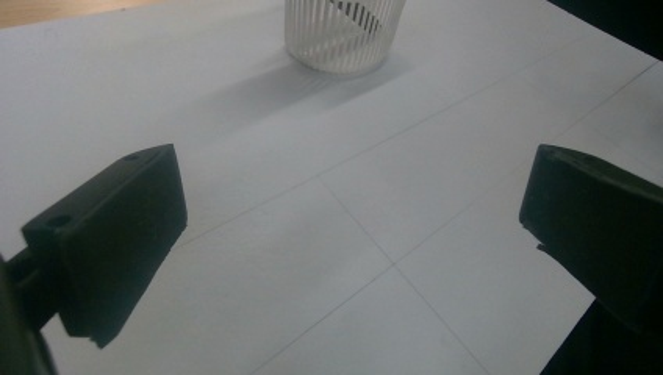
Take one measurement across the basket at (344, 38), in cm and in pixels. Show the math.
Actual span ~ 11.1 cm
Opposite edges: (285, 37), (393, 37)
Span in pixels = 393 - 285 = 108 px
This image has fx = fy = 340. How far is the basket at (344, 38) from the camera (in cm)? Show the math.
Depth = focal length * actual span / span in pixels = 340 * 11.1 / 108 = 34.9 cm
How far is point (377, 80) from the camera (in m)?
0.365
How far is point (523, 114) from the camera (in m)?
0.370
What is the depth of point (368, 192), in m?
0.276
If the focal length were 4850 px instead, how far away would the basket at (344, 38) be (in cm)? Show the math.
Depth = focal length * actual span / span in pixels = 4850 * 11.1 / 108 = 498.5 cm
